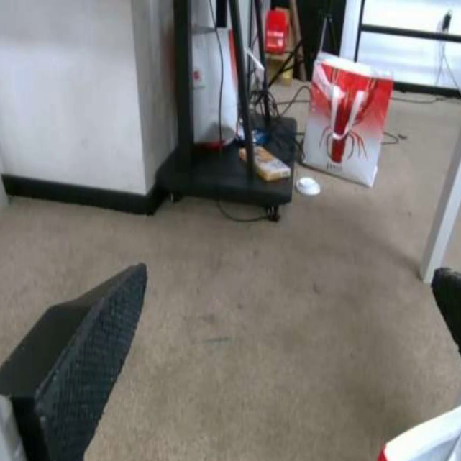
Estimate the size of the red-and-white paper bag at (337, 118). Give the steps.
Actual size ≈ 28.3 cm
Endpoints: (308, 113), (385, 127)
Size in the image = sqrt((385 - 308)^2 + (127 - 113)^2) = 78 px
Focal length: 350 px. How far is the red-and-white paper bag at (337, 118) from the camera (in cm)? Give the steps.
Distance = focal length * actual size / size in the image = 350 * 28.3 / 78 = 127.0 cm
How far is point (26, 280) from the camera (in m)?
0.80
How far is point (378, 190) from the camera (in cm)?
132.1
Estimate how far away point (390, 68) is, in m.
2.68
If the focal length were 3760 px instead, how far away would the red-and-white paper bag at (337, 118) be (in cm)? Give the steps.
Distance = focal length * actual size / size in the image = 3760 * 28.3 / 78 = 1364.2 cm
